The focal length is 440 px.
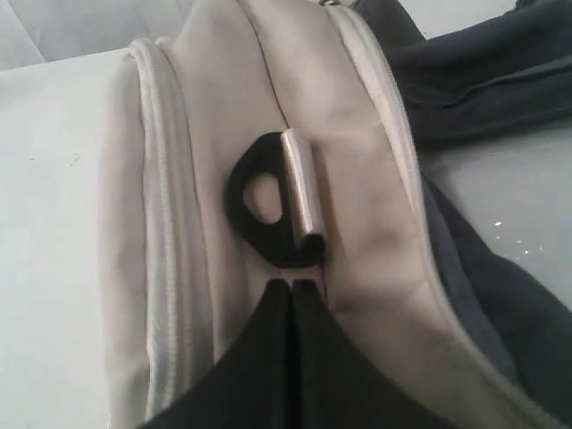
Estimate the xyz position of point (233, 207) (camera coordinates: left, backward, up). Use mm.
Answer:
(16, -136, -4)

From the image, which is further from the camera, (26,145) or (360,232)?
(26,145)

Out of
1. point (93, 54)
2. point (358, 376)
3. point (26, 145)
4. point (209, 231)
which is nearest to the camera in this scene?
point (358, 376)

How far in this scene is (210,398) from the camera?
0.067m

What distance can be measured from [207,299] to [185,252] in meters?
0.014

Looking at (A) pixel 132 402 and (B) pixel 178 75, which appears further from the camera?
(B) pixel 178 75

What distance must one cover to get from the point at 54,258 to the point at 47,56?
0.510m

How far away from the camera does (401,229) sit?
0.141 meters

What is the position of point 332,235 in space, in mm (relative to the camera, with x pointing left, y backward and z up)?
(-16, -146, -14)

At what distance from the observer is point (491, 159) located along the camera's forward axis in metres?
0.313

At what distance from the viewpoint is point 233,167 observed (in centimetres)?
14.7

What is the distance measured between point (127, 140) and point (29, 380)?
0.675 ft

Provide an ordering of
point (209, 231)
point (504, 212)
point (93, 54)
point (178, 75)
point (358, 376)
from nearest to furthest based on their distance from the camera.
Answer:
point (358, 376) → point (209, 231) → point (178, 75) → point (504, 212) → point (93, 54)

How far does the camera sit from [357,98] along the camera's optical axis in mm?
171

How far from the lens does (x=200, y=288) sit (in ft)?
0.378

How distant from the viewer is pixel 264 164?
152 millimetres

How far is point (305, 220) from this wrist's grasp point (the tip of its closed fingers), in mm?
31

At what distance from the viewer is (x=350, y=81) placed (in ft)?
0.578

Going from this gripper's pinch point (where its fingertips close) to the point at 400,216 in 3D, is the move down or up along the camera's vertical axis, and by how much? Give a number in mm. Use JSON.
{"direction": "up", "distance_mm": 25}

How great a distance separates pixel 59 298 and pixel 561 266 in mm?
316

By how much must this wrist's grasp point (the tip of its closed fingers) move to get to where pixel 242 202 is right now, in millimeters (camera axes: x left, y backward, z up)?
(15, -20, 29)

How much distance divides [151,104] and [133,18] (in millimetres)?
631

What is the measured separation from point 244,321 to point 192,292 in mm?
18

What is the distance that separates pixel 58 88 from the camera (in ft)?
1.962

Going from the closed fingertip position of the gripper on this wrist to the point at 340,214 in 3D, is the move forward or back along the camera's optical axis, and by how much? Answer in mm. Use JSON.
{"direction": "forward", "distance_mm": 29}

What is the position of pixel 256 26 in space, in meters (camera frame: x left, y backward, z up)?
(0.013, -0.205, 0.078)

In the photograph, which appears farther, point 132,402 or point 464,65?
point 464,65
